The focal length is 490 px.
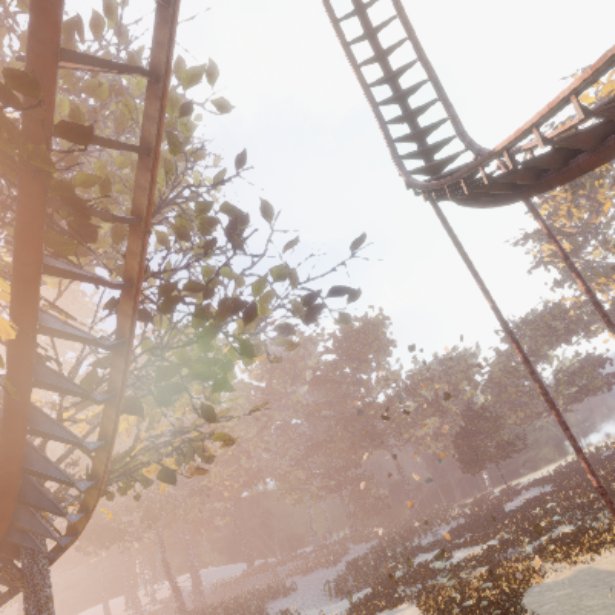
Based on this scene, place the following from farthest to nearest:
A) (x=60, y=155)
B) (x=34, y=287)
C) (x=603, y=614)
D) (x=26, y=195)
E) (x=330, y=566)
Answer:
(x=330, y=566) → (x=603, y=614) → (x=60, y=155) → (x=34, y=287) → (x=26, y=195)

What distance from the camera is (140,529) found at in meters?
51.3

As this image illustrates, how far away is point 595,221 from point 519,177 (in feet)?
195

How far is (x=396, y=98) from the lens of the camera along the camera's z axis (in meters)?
17.3

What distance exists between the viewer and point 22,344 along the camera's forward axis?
22.6 ft

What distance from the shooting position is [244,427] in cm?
6687

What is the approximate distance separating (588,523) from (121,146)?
87.3 feet

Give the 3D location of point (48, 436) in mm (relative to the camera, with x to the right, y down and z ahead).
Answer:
(-4075, 2042, 7654)

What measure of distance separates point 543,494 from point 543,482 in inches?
341

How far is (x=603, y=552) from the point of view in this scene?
19.3 metres

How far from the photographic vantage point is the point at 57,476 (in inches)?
319

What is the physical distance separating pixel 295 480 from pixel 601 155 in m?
75.4

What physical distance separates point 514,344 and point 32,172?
10.0 metres

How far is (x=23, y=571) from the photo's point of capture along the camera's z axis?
9.53 metres

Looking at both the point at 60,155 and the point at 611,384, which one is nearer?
the point at 60,155

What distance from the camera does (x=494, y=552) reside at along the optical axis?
1016 inches

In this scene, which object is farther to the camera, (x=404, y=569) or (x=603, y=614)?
(x=404, y=569)

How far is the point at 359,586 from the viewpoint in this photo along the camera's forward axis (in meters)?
36.4

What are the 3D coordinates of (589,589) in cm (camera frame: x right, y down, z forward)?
(972, 975, 1653)

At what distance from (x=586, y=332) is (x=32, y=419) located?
64051 millimetres

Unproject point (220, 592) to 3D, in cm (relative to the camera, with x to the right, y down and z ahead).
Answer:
(-1243, 4074, 6839)

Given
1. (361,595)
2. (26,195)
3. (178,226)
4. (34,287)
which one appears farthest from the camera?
(361,595)

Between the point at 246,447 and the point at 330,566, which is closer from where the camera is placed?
the point at 330,566
